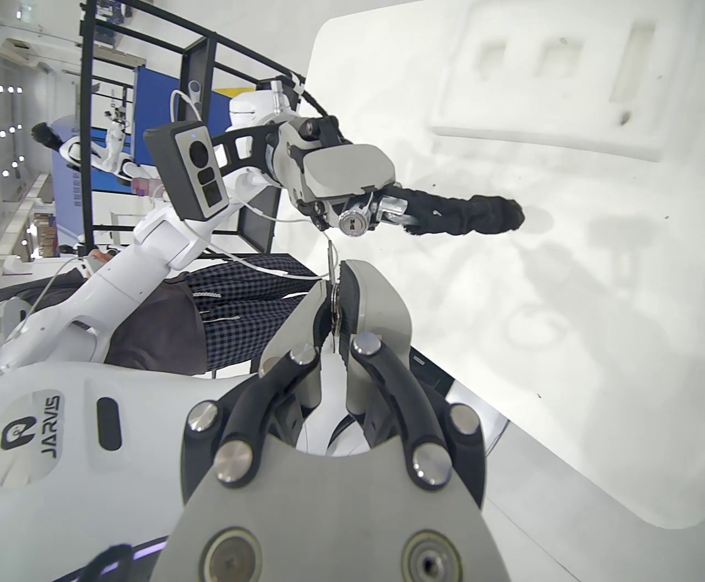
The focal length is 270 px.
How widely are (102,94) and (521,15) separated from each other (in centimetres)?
559.9

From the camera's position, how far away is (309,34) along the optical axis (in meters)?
1.48

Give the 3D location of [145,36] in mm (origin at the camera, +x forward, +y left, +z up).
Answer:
(941, 771, 978)

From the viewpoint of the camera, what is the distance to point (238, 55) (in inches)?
84.06

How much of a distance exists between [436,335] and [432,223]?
0.36 m

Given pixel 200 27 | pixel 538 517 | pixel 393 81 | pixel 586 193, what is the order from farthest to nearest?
pixel 538 517
pixel 200 27
pixel 393 81
pixel 586 193

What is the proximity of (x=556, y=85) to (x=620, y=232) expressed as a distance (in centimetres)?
20.5

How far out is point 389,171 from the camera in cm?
16.9

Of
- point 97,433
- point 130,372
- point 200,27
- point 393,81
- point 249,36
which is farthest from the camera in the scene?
point 249,36

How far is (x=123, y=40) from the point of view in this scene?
4115mm

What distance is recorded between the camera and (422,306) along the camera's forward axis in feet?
1.66

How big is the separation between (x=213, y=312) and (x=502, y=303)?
0.78 m

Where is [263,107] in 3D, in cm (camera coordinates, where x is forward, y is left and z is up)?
(28.7, 8.7, 19.7)

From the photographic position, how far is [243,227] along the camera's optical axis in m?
1.46

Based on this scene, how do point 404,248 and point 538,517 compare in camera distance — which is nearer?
point 404,248

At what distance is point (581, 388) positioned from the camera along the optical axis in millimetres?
340

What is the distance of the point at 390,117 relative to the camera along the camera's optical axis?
0.51 metres

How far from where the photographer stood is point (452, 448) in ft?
0.21

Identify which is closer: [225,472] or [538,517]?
[225,472]

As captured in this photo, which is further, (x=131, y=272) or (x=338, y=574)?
(x=131, y=272)

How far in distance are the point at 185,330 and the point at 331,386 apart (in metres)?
0.49

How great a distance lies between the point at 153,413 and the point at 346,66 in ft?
2.46

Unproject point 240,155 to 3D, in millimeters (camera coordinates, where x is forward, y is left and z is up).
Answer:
(261, 102, 129)
